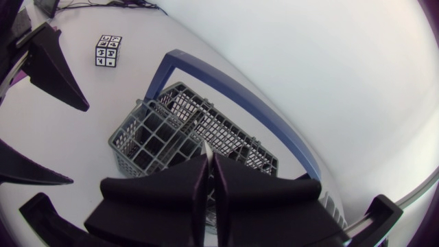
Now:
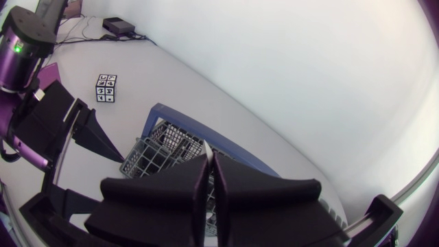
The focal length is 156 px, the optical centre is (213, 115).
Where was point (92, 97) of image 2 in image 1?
[91, 60]
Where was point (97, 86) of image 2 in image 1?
[97, 47]
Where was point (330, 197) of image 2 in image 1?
[333, 195]
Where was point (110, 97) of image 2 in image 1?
[111, 61]
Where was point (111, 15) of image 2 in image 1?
out of view
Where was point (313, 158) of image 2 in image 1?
[321, 151]
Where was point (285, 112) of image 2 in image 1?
[299, 98]
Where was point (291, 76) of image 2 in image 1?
[310, 62]
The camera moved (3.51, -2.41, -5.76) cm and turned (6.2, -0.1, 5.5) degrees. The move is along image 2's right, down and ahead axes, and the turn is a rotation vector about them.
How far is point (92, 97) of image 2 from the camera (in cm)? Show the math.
Match in image 1: (91, 60)
Lens distortion: too large to triangulate
Depth ≈ 37.5 cm
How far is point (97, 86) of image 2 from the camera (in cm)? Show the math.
Match in image 1: (97, 47)
Lens distortion: too large to triangulate
Depth ≈ 33.9 cm
